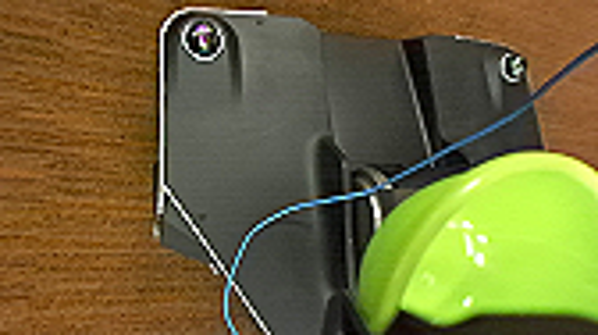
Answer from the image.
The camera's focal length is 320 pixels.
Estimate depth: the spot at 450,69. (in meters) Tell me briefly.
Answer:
Depth: 0.554 m.
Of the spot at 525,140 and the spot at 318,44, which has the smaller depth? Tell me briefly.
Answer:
That would be the spot at 318,44.
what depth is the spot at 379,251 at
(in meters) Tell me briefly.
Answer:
Its depth is about 0.122 m.
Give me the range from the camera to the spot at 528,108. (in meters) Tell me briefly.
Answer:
0.589 m from the camera.
